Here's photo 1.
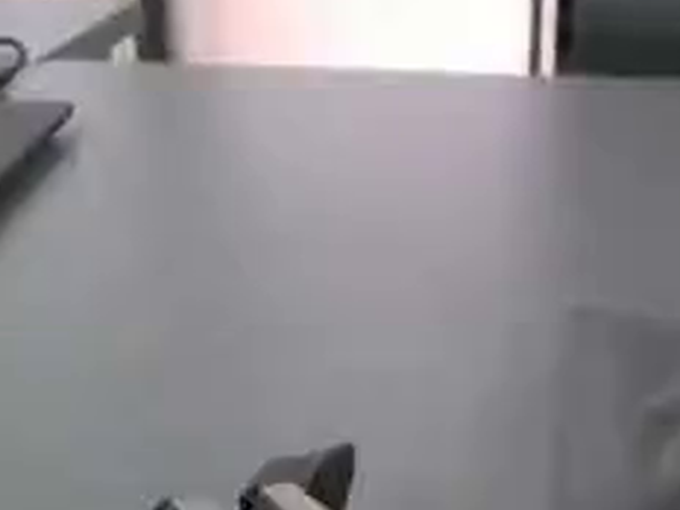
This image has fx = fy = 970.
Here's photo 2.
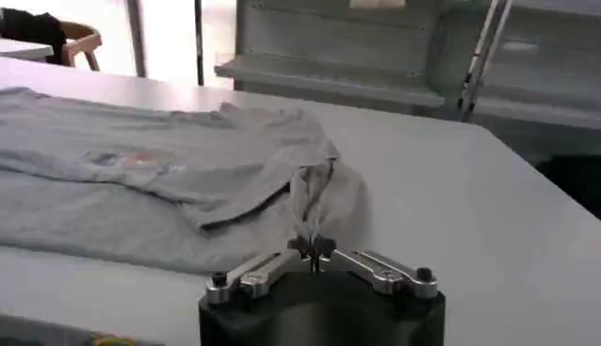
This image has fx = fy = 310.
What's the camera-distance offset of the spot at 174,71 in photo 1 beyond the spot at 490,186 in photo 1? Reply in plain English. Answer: Approximately 0.178 metres.
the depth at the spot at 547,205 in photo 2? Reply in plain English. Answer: Approximately 0.396 metres.
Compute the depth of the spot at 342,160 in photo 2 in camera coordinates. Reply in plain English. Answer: Its depth is about 0.443 metres.
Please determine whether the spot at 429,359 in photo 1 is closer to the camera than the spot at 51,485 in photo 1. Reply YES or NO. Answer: NO
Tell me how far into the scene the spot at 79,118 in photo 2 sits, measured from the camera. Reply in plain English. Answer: It's about 0.465 metres away.
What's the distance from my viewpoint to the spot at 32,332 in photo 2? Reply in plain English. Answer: About 0.194 metres from the camera.
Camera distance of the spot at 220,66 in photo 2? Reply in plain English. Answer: 1.242 metres, roughly.
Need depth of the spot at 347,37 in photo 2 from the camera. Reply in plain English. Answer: 1.454 metres, roughly.
